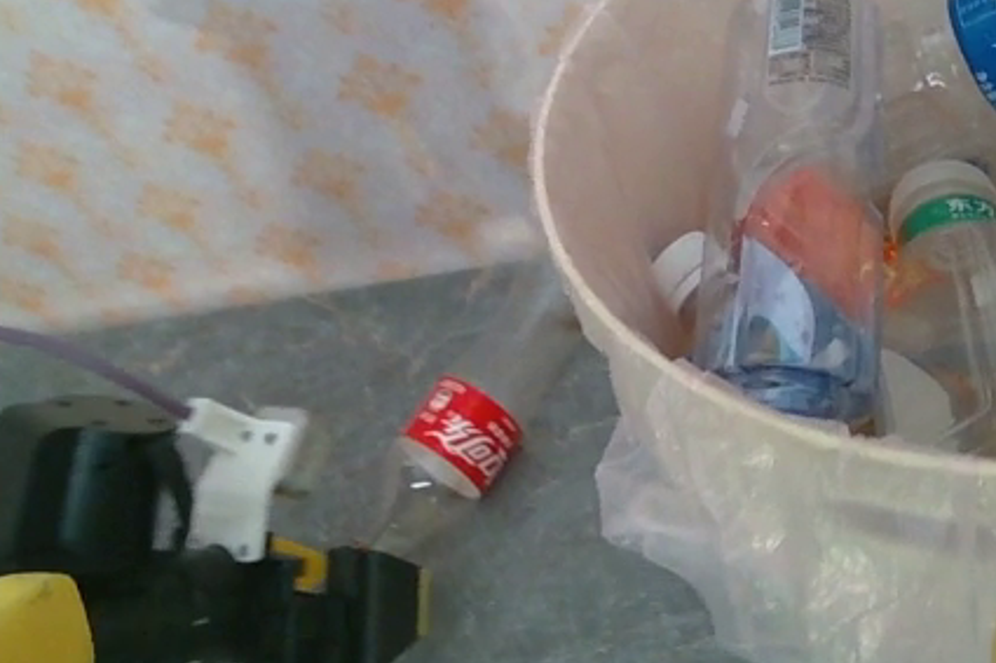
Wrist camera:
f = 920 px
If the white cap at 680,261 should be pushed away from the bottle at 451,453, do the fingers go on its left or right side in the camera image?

Left

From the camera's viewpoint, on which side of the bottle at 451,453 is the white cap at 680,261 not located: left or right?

Left

